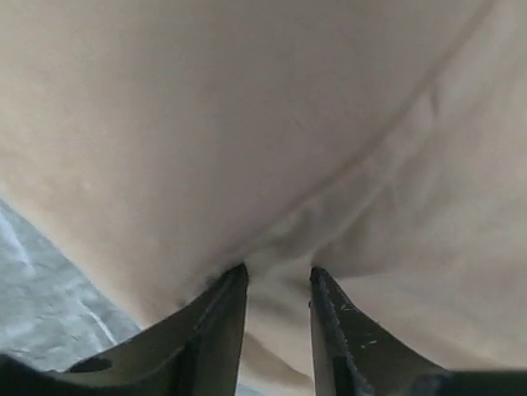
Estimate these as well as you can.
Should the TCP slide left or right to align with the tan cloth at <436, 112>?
Right.
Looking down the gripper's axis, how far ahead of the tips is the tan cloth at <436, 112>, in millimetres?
24 mm.
